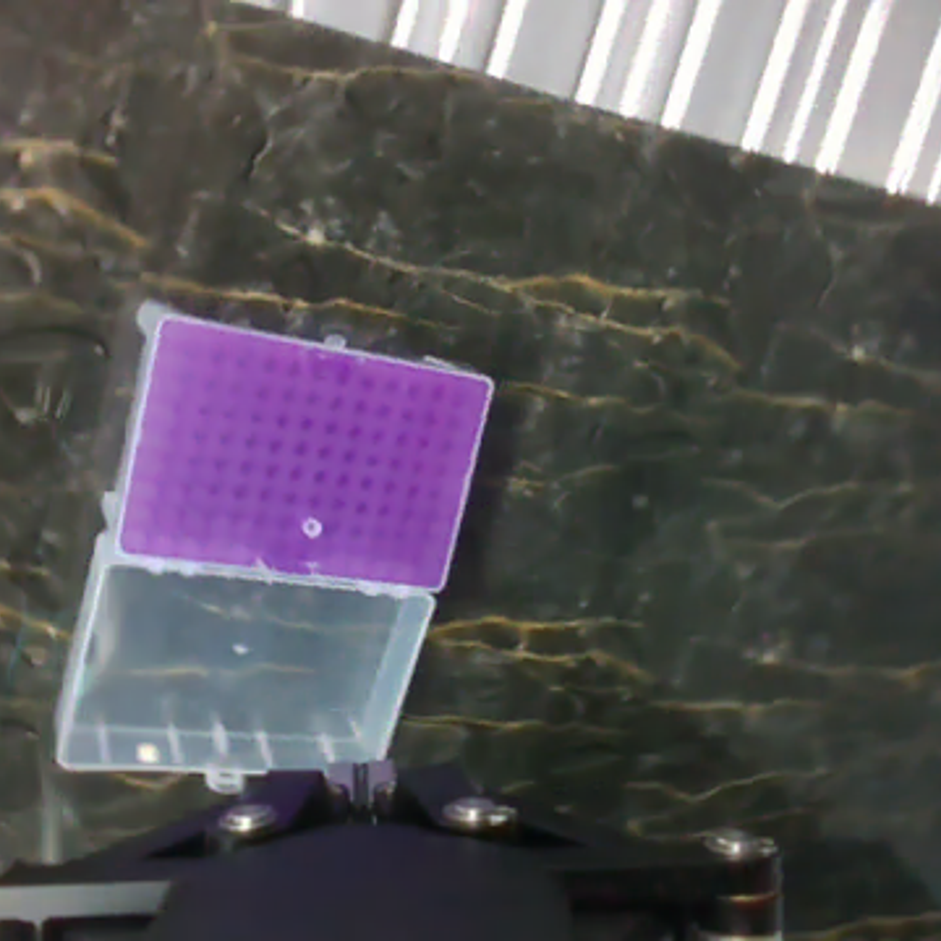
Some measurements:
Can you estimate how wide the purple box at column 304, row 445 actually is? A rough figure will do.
Probably around 3 inches.
